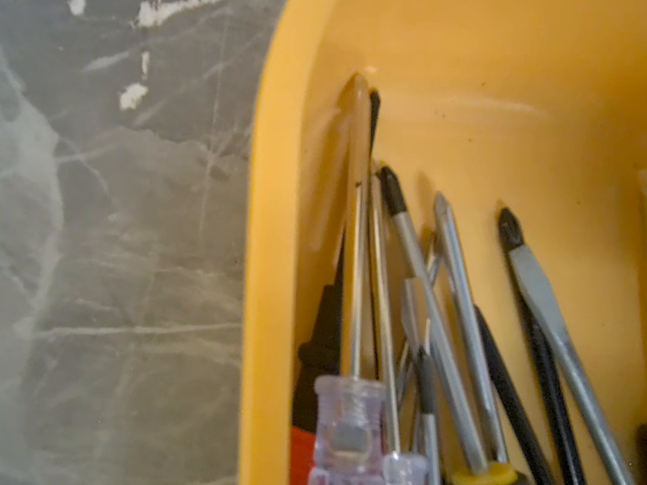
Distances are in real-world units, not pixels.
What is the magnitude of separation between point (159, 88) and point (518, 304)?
111 millimetres

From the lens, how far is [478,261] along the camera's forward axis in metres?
0.141

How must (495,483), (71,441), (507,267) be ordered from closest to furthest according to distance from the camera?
1. (71,441)
2. (495,483)
3. (507,267)

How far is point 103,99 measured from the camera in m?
0.102

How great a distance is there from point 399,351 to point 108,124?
88 mm

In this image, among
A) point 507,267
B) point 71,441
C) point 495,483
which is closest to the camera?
point 71,441

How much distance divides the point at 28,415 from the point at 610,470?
0.492ft

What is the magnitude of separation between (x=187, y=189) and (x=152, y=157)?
0.010 meters

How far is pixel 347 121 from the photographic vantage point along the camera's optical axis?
13.0cm

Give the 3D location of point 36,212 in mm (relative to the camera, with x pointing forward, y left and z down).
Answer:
(96, 64, -6)

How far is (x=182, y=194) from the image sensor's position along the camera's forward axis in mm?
107

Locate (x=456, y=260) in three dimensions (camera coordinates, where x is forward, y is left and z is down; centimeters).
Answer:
(13.3, -3.4, 0.5)

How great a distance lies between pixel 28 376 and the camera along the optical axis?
9.2 centimetres

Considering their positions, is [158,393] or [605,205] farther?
[605,205]

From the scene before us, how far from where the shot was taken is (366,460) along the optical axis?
0.102 metres

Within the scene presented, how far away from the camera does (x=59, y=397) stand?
0.094 metres

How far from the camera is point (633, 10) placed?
12.6cm

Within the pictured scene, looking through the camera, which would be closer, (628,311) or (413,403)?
(413,403)

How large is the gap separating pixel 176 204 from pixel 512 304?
97 millimetres

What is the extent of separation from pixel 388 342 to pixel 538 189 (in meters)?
0.065

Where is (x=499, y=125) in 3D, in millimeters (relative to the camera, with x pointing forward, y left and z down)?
(146, -48, -30)

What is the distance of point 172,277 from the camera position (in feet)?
0.344
